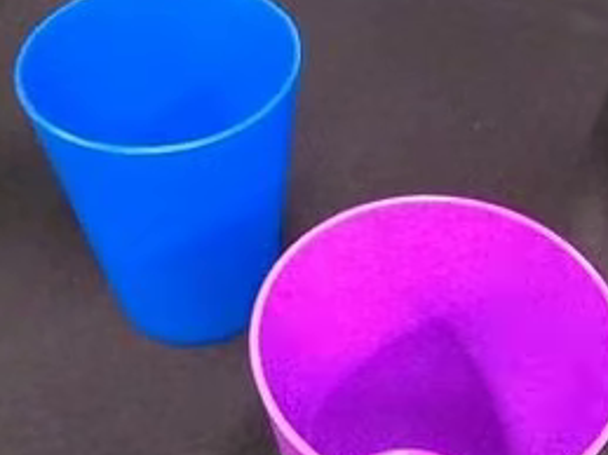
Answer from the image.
[INFO] viewer distance to the purple cup near (447,378) (mm): 210
[INFO] viewer distance to the spot at (231,153) (mm): 193
[INFO] viewer distance to the spot at (583,1) (mm): 356
[INFO] viewer distance to the spot at (224,116) (mm): 252
[INFO] viewer distance to the spot at (407,191) (mm): 291
